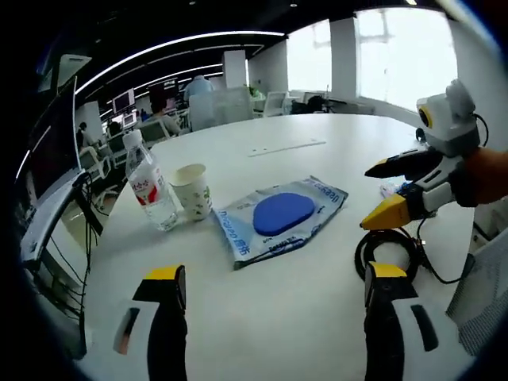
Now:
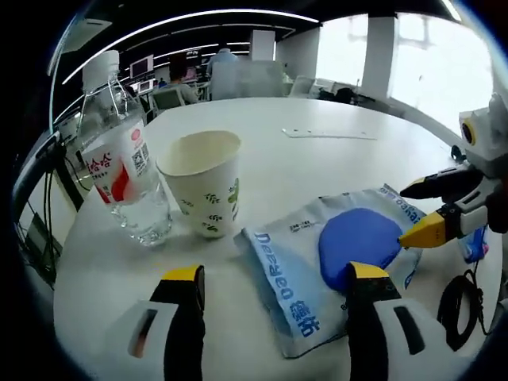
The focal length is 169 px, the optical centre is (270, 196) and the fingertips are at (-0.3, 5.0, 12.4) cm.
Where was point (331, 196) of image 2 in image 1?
[264, 189]
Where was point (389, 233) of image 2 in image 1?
[302, 204]
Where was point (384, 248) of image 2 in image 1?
[298, 213]
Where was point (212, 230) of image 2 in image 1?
[198, 214]
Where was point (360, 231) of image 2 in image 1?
[281, 205]
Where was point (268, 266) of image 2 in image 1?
[223, 223]
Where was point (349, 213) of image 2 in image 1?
[274, 196]
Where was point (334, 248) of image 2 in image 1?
[262, 215]
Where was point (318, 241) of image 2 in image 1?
[253, 213]
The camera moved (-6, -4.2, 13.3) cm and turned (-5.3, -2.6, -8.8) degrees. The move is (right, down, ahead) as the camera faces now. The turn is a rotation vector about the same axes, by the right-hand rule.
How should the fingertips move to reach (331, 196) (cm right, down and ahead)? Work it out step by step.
Match in image 1: (264, 189)
Lens distortion: small
With the camera's turn undone = (264, 189) rotated by (5.3, 2.6, 8.8) degrees = (274, 173)
Disparity in x = 274 - 331 = -57 px
Pixels from centre = 274 - 270 = 4 px
Depth = (focal length * move right - pixels from centre * move ahead) / disparity = (169 * (-6) - 4 * 13.3) / (-57) = (-1014 - 53.2) / (-57) = -1067.2 / (-57) = 18.7 cm
Right of the camera ≈ 7.1 cm
Down from the camera ≈ 0.0 cm
Offset = (right, down, depth) - fingertips = (7.1, 0.0, 18.7) - (-0.3, 5.0, 12.4) = (7.4, -5.0, 6.3) cm
Between the fingers? no
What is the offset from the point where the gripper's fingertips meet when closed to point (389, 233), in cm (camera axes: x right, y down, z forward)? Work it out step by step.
Match in image 1: (302, 204)
Lens distortion: too large to triangulate
Depth ≈ 14.4 cm
Right of the camera ≈ 12.7 cm
Down from the camera ≈ 4.0 cm
Offset = (right, down, depth) - fingertips = (12.7, 4.0, 14.4) - (-0.3, 5.0, 12.4) = (13.0, -1.0, 2.0) cm
Between the fingers? no
